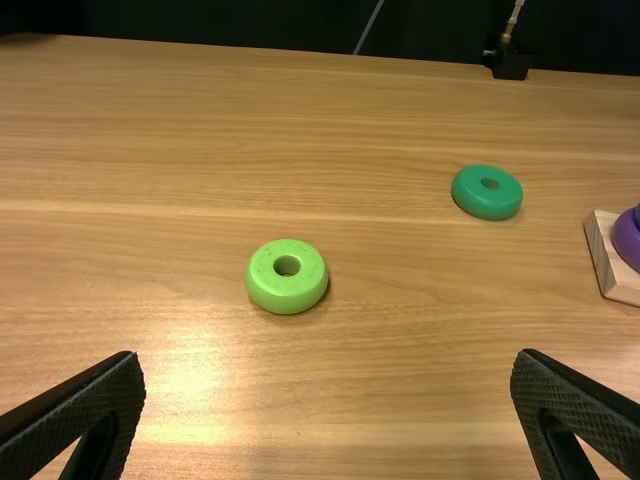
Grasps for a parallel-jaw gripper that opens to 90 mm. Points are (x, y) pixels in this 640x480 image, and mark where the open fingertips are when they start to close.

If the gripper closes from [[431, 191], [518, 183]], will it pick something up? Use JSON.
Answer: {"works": true}

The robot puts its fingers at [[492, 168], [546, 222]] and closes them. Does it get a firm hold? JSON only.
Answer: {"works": false, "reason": "slips"}

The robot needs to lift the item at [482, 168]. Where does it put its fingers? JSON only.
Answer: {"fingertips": [[439, 180], [530, 215]]}

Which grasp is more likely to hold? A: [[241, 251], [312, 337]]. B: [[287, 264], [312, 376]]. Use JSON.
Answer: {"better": "A", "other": "finger_hits_object"}

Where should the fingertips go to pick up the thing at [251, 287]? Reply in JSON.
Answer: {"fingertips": [[230, 283], [342, 284]]}

